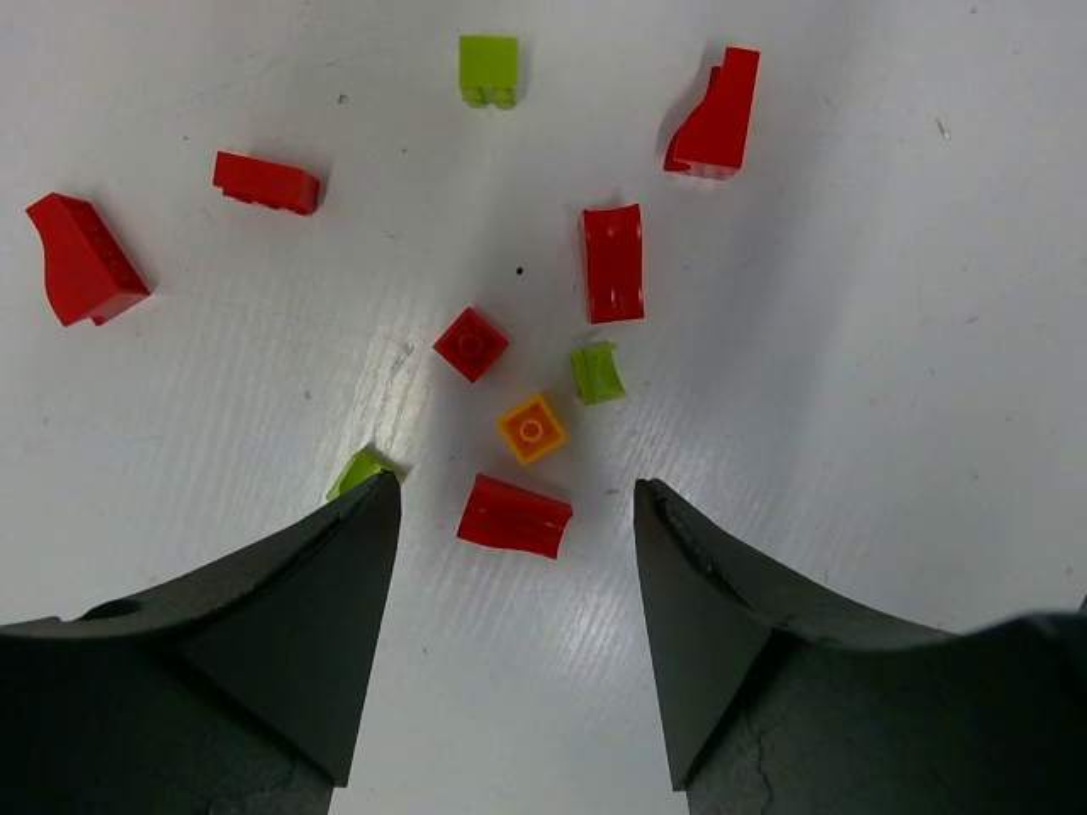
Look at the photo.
How wide is the red arched lego at [92, 281], for grasping purposes?
~2.1 cm
What distance is the red arched lego at [92, 281] from the camera at?
~18.3 cm
